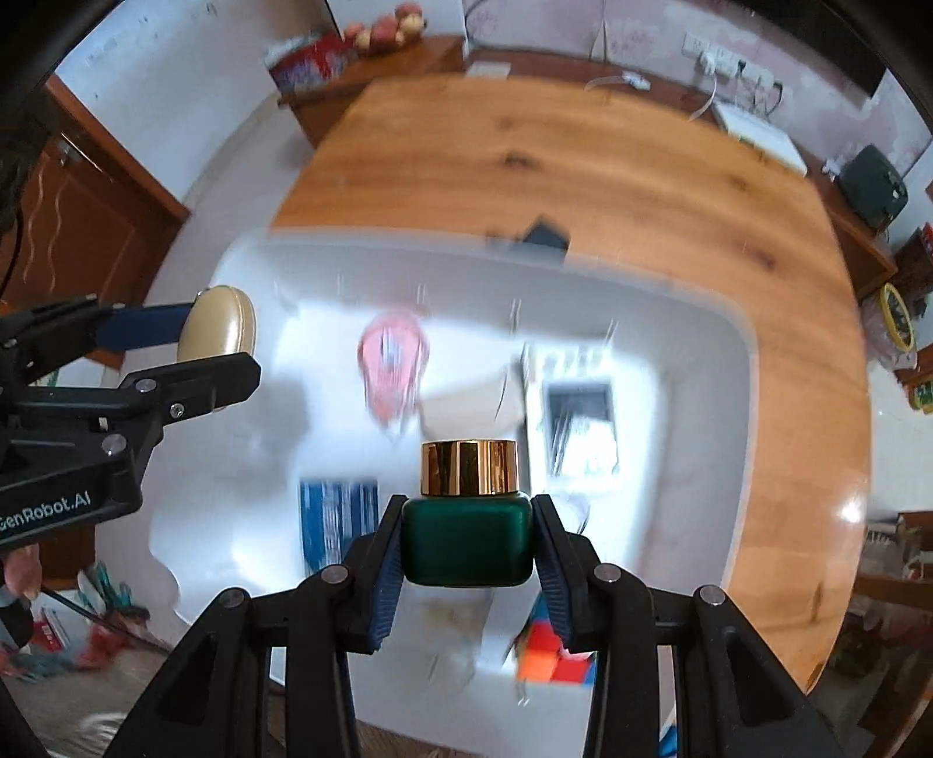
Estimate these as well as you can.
If you cropped rows off the bottom of the photo one at a time, which of the colourful cube located at (551, 648) or the shiny gold cap located at (470, 467) would disappear first?
[a] the shiny gold cap [b] the colourful cube
[b]
In a Cartesian frame with y pointing up over the image, would subtracting the y of the colourful cube located at (551, 648) from the y of the shiny gold cap located at (470, 467) give a negative or positive number?
[a] negative [b] positive
[b]
